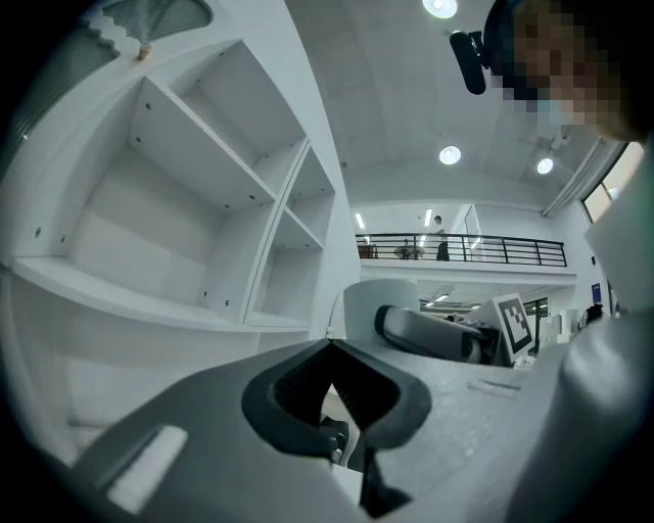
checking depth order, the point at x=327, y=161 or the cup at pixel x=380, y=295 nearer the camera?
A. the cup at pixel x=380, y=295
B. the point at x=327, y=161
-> A
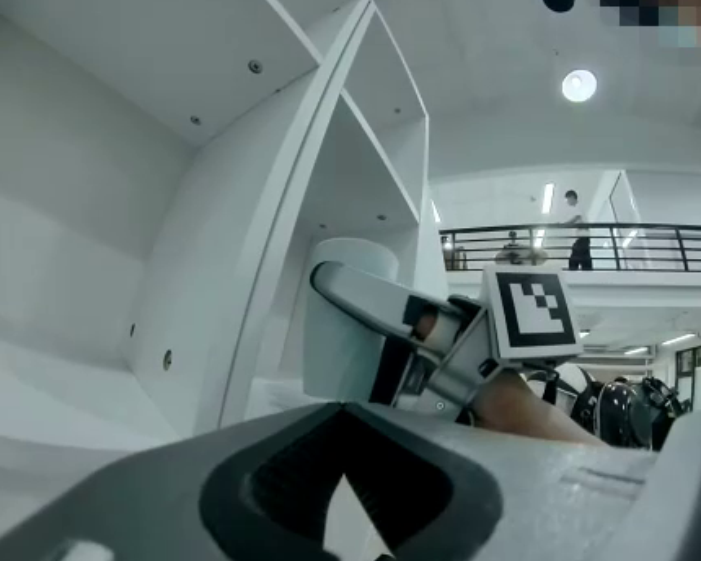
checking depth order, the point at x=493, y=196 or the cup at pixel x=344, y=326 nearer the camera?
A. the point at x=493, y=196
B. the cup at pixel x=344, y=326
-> B
